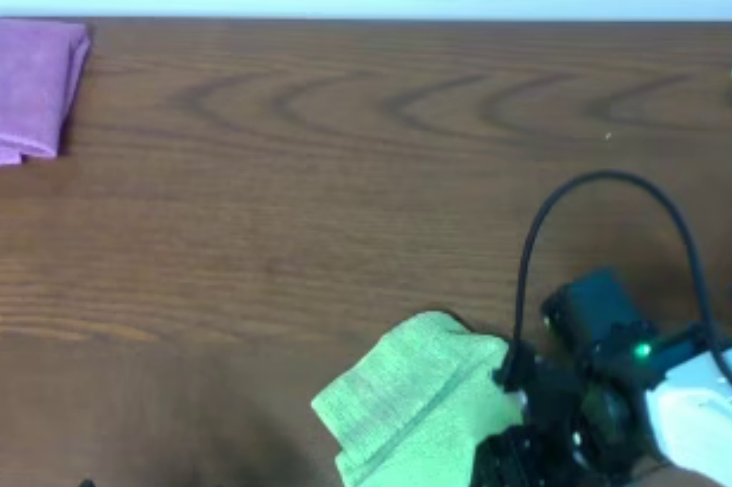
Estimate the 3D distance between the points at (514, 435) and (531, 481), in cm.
3.6
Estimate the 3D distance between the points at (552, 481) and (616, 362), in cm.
15.6
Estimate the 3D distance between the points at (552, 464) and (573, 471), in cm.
1.8
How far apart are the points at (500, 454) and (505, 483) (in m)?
0.023
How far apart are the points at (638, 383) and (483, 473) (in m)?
0.220
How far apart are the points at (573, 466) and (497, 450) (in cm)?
6.1
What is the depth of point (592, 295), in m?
0.722
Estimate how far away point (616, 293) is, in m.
0.723
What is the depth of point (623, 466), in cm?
76.6
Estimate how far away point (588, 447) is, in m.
0.755
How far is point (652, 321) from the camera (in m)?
0.719
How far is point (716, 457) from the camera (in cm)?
59.8
